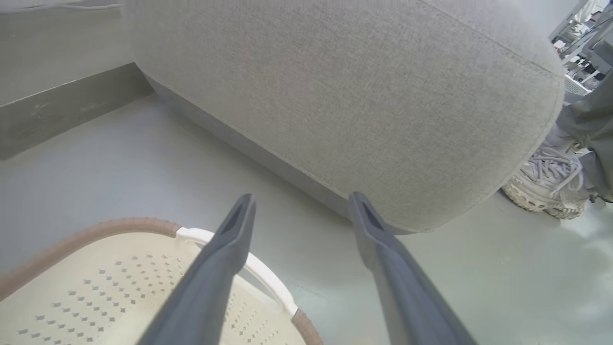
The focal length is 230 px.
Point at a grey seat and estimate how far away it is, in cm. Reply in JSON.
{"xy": [359, 96], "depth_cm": 23.3}
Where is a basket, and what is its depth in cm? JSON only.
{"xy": [96, 287], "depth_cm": 19.2}
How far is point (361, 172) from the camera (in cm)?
28.1
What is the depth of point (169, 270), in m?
0.208
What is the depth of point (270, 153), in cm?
33.1
